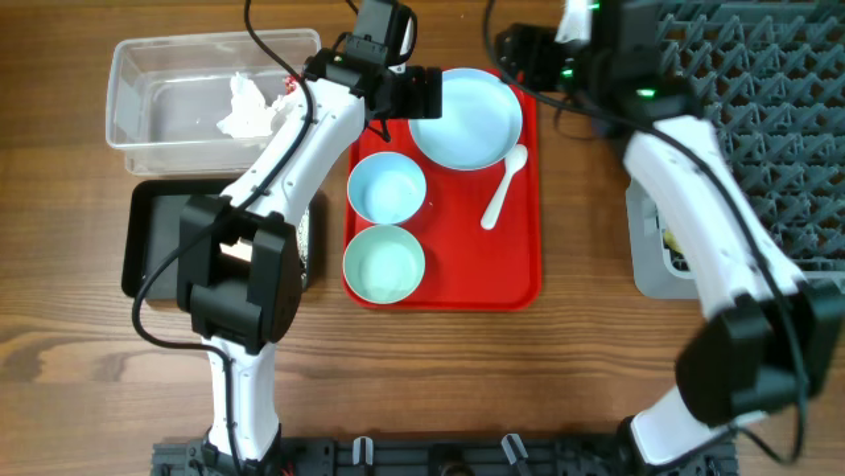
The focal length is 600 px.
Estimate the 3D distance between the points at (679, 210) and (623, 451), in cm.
33.7
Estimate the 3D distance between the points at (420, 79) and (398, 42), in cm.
9.7
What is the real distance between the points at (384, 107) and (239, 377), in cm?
32.0
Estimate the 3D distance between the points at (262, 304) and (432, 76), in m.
0.427
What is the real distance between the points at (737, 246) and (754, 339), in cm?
7.3
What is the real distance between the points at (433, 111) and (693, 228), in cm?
41.0
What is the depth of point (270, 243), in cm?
47.8
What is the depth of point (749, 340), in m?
0.420
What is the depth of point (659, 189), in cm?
52.3
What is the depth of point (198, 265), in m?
0.503
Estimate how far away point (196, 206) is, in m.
0.488
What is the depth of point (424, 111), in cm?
78.3
